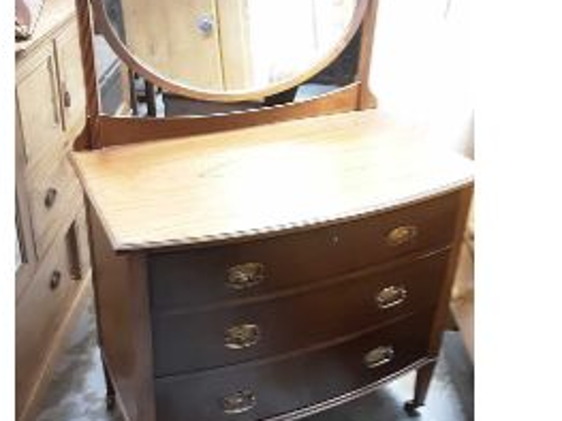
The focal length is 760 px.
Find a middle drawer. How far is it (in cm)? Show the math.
Location: (293, 317)
Edges: (154, 353), (443, 276)
Size in pixels = √((443 − 154)² + (353 − 276)²) = 299 px
True size ≈ 75.9 cm
Distance from the camera = focal length × true size / size in pixels = 760 × 75.9 / 299 = 192.9 cm
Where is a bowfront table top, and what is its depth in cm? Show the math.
Location: (261, 178)
Edges: (90, 199), (462, 157)
Size in pixels = √((462 − 90)² + (199 − 157)²) = 374 px
True size ≈ 93.9 cm
Distance from the camera = focal length × true size / size in pixels = 760 × 93.9 / 374 = 190.8 cm
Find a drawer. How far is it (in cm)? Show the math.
Location: (298, 255)
Edges: (150, 289), (456, 221)
Size in pixels = √((456 − 150)² + (289 − 221)²) = 313 px
True size ≈ 75.2 cm
Distance from the camera = focal length × true size / size in pixels = 760 × 75.2 / 313 = 182.6 cm
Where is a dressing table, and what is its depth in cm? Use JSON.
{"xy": [263, 186], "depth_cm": 186.0}
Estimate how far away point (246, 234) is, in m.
1.70
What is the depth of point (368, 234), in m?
1.88
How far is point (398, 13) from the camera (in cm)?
274.7
